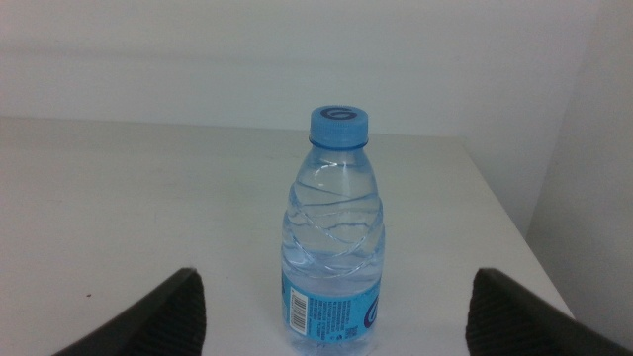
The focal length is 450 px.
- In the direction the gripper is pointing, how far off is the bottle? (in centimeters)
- About 11.7 centimeters.
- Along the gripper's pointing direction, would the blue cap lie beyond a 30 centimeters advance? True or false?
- false
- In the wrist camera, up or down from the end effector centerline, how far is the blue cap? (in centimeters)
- 1.8 centimeters up.
